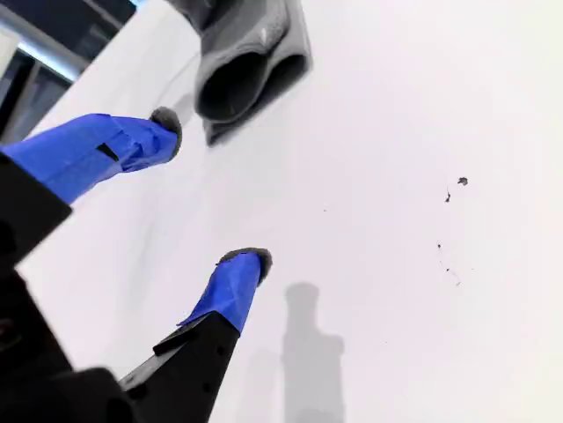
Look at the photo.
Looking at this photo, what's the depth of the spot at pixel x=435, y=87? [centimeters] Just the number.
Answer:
16.0
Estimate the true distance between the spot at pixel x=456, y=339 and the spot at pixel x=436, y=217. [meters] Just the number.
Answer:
0.042
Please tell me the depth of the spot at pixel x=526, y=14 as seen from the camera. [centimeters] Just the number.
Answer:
14.9
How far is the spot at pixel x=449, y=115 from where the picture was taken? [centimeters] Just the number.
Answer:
15.3
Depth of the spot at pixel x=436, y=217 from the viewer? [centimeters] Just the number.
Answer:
14.4
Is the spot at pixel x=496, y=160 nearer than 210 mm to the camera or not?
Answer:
yes
